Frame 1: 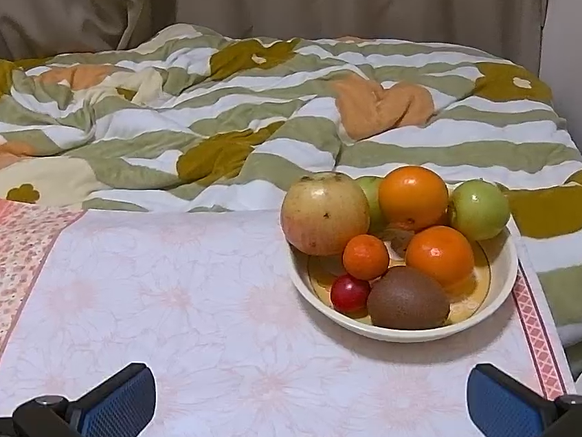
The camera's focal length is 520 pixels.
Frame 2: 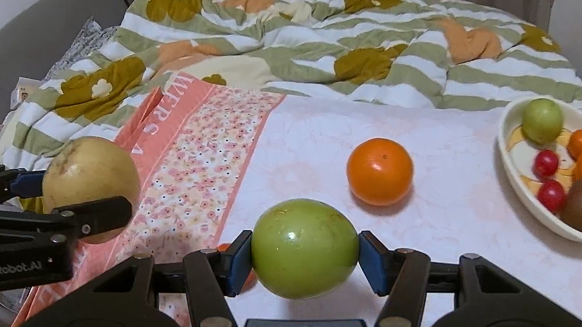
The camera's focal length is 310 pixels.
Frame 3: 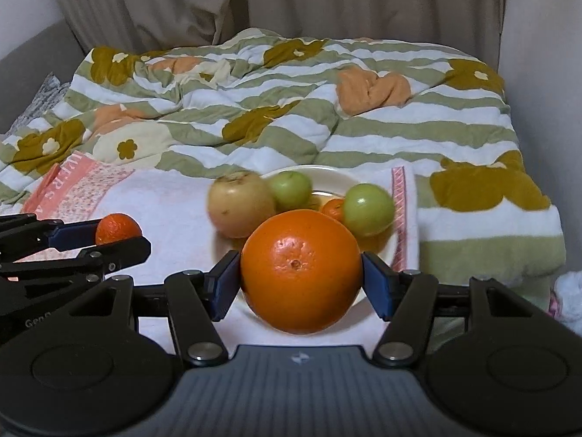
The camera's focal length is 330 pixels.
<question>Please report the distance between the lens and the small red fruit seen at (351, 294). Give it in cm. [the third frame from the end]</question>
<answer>39.9</answer>
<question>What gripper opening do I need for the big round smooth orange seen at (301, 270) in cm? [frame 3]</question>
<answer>4.9</answer>
